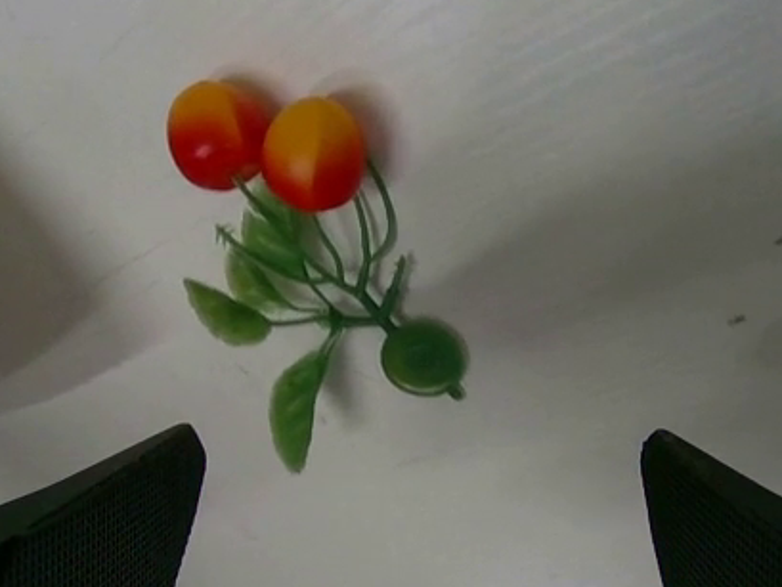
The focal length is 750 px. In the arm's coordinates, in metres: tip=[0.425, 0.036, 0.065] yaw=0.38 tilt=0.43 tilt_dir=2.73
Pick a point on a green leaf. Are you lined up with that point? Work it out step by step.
Green leaf: pixel (228, 320)
Going straight down, the gripper lands at: (497, 309)
Gap right in the image: about -0.060 m
Gap up in the image: about 0.003 m
Image right, in the arm's axes = (cos(yaw), sin(yaw)) = (cos(0.38), sin(0.38)) = (0.929, 0.371)
Image up, in the arm's axes = (-sin(yaw), cos(yaw)) = (-0.371, 0.929)
Move = gap right * image right + gap up * image up = -0.060 * (0.929, 0.371) + 0.003 * (-0.371, 0.929) = (-0.057, -0.019) m
Goal = tip + move = (0.425, 0.036) + (-0.057, -0.019) = (0.368, 0.017) m
Length of the move = sqrt((-0.057)^2 + (-0.019)^2) = 0.060 m
Lined up (within 0.02 m)? 0.060 >= 0.02, so no
